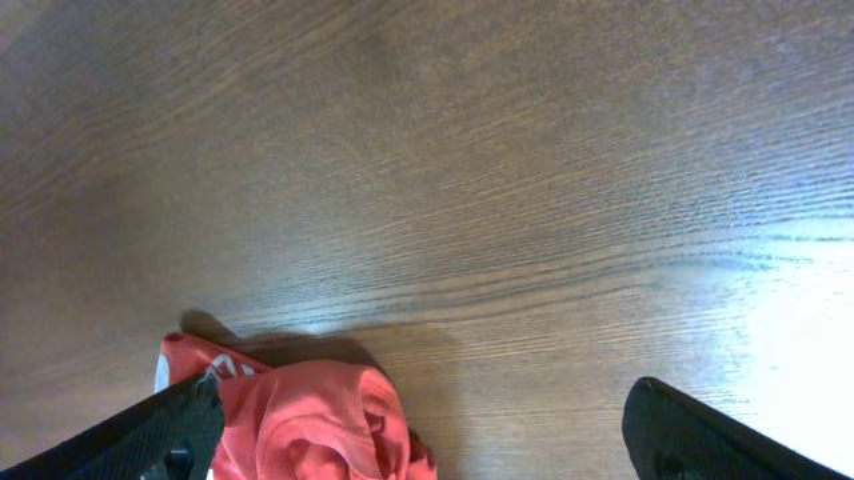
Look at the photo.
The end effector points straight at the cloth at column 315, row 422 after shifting 0.068 m to the left and 0.146 m down.
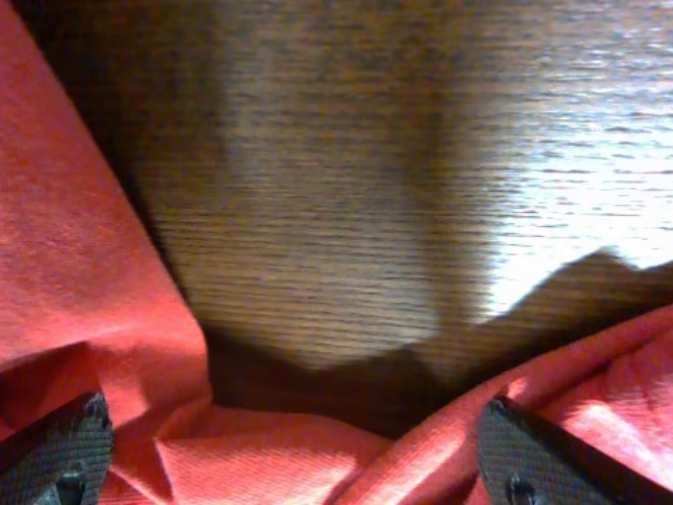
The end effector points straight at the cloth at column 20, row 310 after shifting 0.051 m to the left and 0.026 m up.
